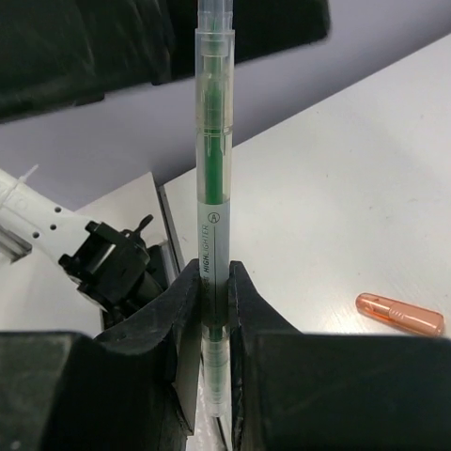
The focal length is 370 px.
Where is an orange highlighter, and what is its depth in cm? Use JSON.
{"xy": [412, 318], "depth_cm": 36.3}
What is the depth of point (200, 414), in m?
0.387
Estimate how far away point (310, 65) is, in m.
0.670
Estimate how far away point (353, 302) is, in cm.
40.9
